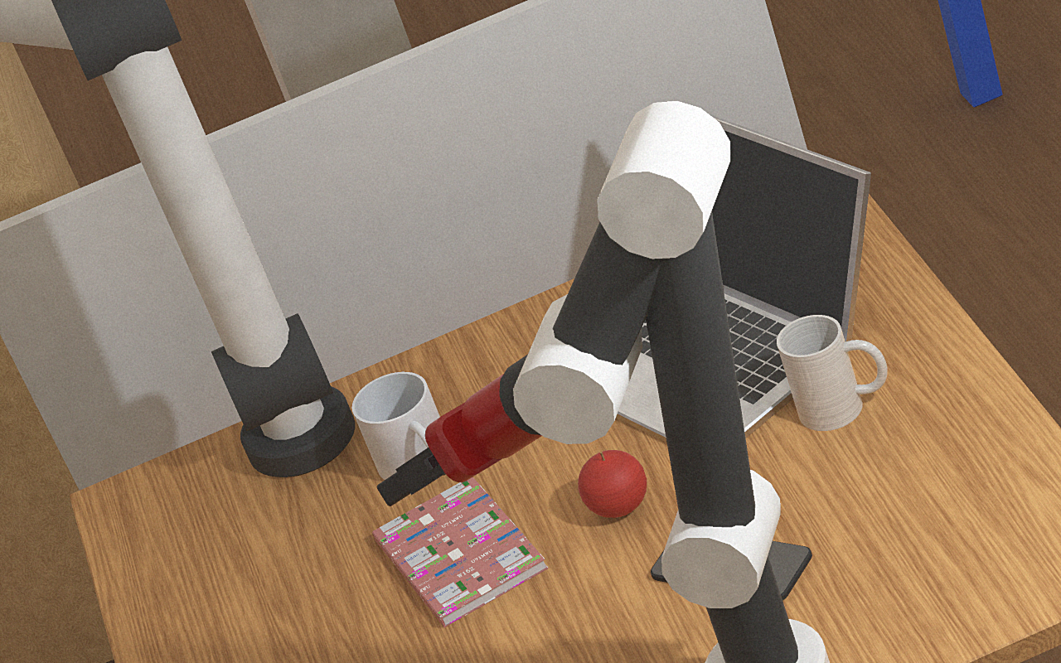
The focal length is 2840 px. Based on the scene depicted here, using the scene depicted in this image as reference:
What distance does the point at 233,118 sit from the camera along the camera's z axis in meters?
5.27

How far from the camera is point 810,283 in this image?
298.5 cm

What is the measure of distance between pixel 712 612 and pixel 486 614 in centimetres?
34.5

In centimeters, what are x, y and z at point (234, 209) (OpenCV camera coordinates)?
(-30.6, -12.7, 295.0)

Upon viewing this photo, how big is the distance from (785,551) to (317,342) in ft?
2.82

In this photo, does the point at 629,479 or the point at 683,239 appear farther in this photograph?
the point at 629,479

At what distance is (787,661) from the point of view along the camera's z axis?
2.56m

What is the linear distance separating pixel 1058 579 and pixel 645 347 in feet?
1.99

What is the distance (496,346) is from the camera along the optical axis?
3160 mm

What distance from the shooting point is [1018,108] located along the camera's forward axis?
14.951 feet

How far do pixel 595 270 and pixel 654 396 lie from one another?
711 millimetres

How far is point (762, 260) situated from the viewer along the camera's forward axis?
9.963ft

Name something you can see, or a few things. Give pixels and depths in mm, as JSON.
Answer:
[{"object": "mug", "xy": [394, 418], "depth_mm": 2960}]

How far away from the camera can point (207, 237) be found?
2.93 meters

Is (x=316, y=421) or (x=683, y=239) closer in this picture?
(x=683, y=239)

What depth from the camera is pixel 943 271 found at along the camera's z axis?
4.28 m

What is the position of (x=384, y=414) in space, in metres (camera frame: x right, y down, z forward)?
(-0.157, 0.089, 3.048)

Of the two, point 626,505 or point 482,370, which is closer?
point 626,505
